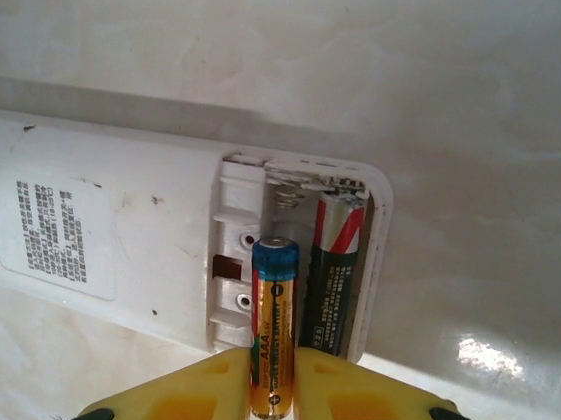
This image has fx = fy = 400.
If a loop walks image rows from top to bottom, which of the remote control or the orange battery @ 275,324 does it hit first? The remote control
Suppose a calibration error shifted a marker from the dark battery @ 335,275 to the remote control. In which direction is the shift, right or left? Left
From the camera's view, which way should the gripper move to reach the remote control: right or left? Left
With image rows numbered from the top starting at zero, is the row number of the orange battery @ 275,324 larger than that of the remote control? Yes
